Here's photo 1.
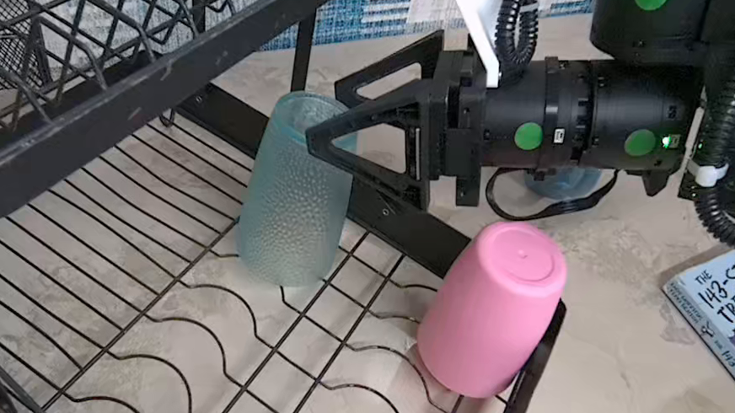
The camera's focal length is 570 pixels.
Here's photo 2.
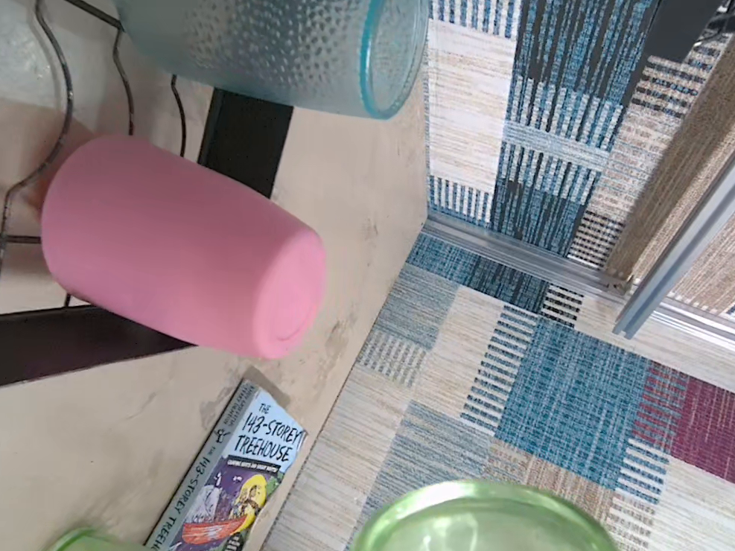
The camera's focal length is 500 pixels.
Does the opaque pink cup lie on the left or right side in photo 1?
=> right
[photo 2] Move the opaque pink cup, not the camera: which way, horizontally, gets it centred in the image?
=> right
